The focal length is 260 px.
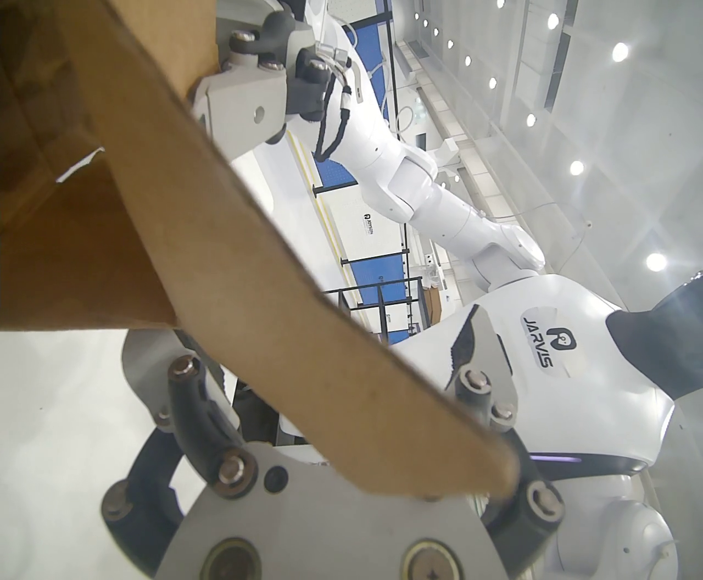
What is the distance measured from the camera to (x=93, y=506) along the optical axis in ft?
0.63

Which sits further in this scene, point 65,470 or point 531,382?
point 531,382

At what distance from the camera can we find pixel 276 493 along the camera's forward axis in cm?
5.3

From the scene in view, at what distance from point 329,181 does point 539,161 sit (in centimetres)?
344.0

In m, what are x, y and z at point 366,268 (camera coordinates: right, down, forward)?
(0.481, -0.413, 4.138)

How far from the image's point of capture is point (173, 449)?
0.08 metres

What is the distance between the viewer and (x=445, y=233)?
1.646ft

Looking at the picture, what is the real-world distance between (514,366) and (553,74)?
16.924 feet

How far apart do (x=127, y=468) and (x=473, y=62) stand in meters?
7.00

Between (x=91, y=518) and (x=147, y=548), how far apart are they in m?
0.23

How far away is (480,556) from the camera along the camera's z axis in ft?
0.14

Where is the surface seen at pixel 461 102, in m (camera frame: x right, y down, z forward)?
(2.648, -4.065, 5.342)

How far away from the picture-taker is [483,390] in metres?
0.08

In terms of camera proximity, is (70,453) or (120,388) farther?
(120,388)

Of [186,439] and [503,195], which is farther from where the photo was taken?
[503,195]

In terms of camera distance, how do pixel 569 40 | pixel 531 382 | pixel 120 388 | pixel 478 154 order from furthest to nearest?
1. pixel 478 154
2. pixel 569 40
3. pixel 531 382
4. pixel 120 388

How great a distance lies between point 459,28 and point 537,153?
3.13 metres

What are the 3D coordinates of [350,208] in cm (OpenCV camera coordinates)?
(21.0, -122.7, 373.7)

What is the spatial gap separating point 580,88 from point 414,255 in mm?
3068

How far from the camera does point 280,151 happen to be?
2.62m

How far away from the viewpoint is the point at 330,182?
343.7 centimetres

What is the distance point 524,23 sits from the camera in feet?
11.27

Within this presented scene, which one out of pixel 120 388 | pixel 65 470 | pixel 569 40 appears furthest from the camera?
pixel 569 40
